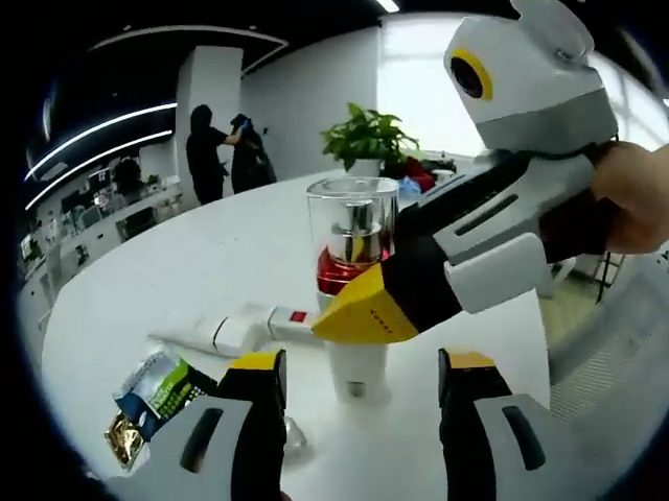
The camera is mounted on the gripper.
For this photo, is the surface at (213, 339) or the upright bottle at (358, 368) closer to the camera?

upright bottle at (358, 368)

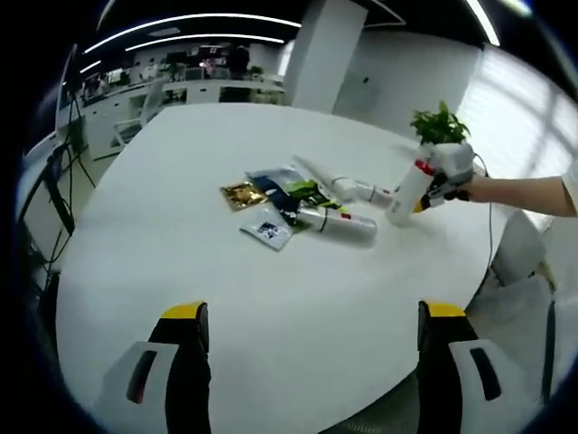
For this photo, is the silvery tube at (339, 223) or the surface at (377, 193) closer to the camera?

silvery tube at (339, 223)

